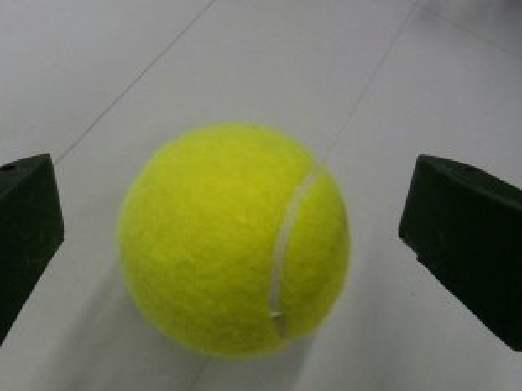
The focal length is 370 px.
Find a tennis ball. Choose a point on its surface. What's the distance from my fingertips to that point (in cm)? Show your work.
Where the fingertips would meet: at (224, 185), depth ≈ 10.8 cm
Tennis ball: at (234, 227), depth ≈ 7.9 cm
Ahead = object depth - fingertip depth = 7.9 - 10.8 = -2.9 cm
Right of the fingertips ≈ 0.1 cm
Down from the fingertips ≈ 1.0 cm
Distance = sqrt(ahead^2 + right^2 + down^2) = sqrt((-2.9)^2 + 0.1^2 + 1.0^2) = 3.1 cm
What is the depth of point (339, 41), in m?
0.192
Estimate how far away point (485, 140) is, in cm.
17.7
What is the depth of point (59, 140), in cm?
15.2
